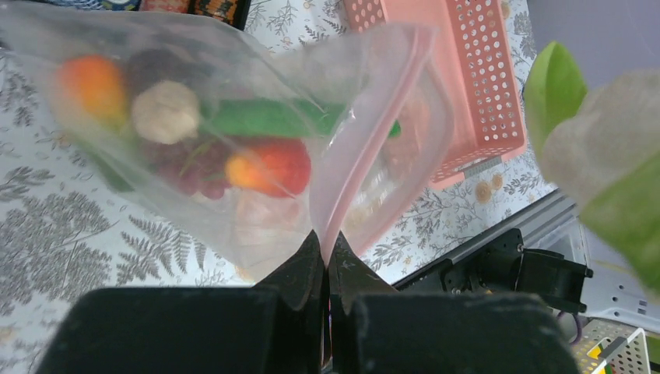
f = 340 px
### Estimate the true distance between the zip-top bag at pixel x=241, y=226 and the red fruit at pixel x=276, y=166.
8.1 cm

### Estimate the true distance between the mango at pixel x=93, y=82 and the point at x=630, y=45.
77.9 cm

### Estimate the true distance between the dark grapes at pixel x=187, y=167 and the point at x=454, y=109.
41.4 cm

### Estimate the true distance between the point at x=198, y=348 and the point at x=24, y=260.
38.5 cm

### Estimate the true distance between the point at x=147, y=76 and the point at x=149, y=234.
15.9 cm

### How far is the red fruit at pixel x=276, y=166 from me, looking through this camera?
33.7 cm

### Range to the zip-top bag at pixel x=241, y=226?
36.3 cm

